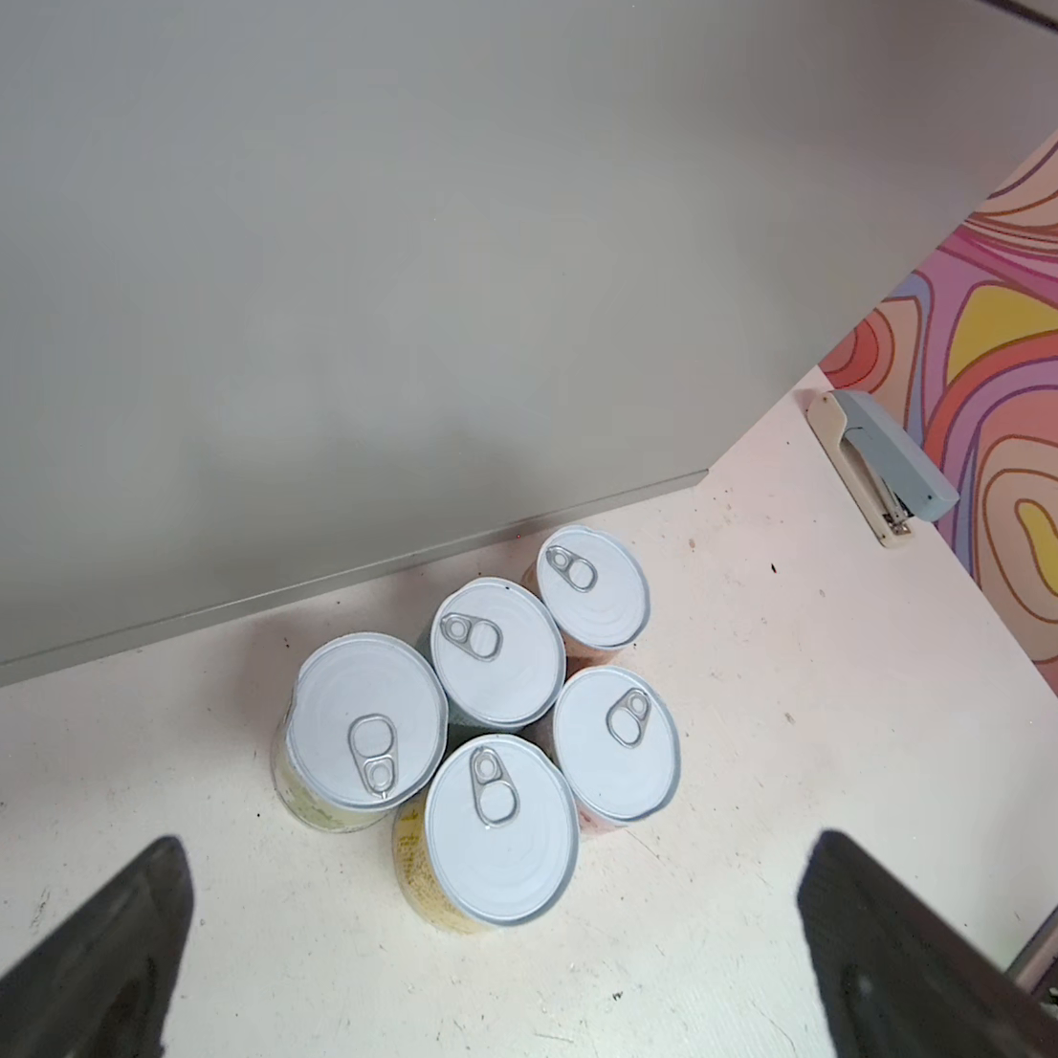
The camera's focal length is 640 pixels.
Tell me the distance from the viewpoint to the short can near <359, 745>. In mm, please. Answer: 285
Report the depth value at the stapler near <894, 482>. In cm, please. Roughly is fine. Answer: 59
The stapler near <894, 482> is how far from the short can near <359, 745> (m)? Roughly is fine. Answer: 0.54
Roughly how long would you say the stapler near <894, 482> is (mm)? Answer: 139
